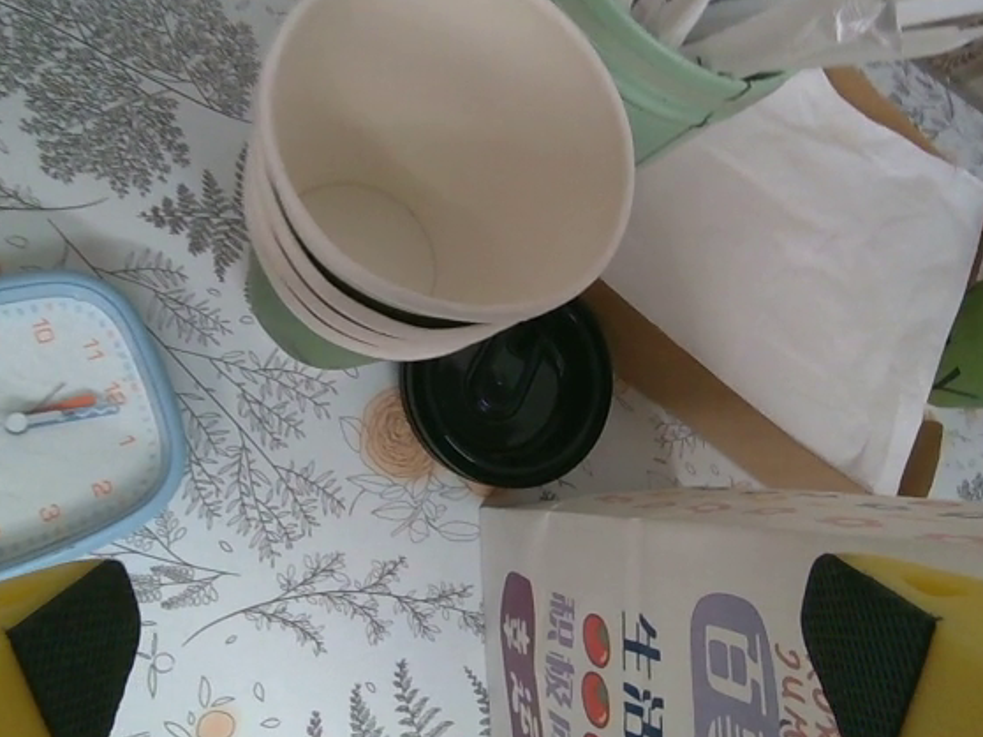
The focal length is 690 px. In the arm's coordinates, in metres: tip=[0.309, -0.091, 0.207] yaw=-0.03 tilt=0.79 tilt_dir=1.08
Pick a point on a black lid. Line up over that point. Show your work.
Black lid: pixel (509, 411)
Spot straight below the gripper: (266, 535)
Gap right in the image ≈ 0.097 m
Gap up in the image ≈ 0.049 m
Image right, in the arm's axes = (cos(yaw), sin(yaw)) = (cos(-0.03), sin(-0.03)) = (1.000, -0.030)
Image up, in the arm's axes = (-sin(yaw), cos(yaw)) = (0.030, 1.000)
Move = gap right × image right + gap up × image up = 0.097 × (1.000, -0.030) + 0.049 × (0.030, 1.000) = (0.098, 0.046) m
Goal = tip + move = (0.309, -0.091) + (0.098, 0.046) = (0.407, -0.045) m
Length of the move = √(0.098² + 0.046²) = 0.108 m
Lined up to begin with (within 0.02 m)? 0.108 ≥ 0.02, so no
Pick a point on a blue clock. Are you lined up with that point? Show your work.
Blue clock: pixel (36, 446)
Spot straight below the gripper: (266, 535)
Gap right in the image ≈ -0.078 m
Gap up in the image ≈ 0.030 m
Image right, in the arm's axes = (cos(yaw), sin(yaw)) = (cos(-0.03), sin(-0.03)) = (1.000, -0.030)
Image up, in the arm's axes = (-sin(yaw), cos(yaw)) = (0.030, 1.000)
Move = gap right × image right + gap up × image up = -0.078 × (1.000, -0.030) + 0.030 × (0.030, 1.000) = (-0.077, 0.032) m
Goal = tip + move = (0.309, -0.091) + (-0.077, 0.032) = (0.232, -0.059) m
Length of the move = √((-0.077)² + 0.032²) = 0.083 m
Lined up (within 0.02 m)? 0.083 ≥ 0.02, so no
